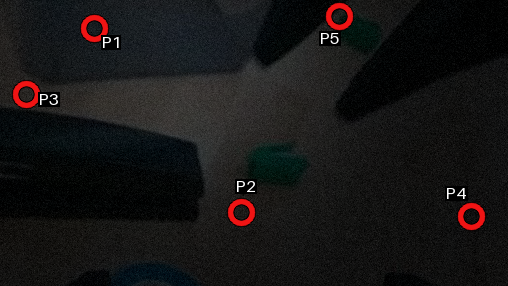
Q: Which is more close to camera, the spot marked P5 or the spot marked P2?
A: Going with the spot marked P2.
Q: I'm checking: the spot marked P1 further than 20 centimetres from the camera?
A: Yes
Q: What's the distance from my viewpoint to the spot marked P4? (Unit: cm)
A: The depth is 47.6 centimetres.
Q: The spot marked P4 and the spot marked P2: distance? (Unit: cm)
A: My estimate is 18.0 centimetres.
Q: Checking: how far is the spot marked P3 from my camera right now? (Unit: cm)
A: The depth is 40.8 centimetres.
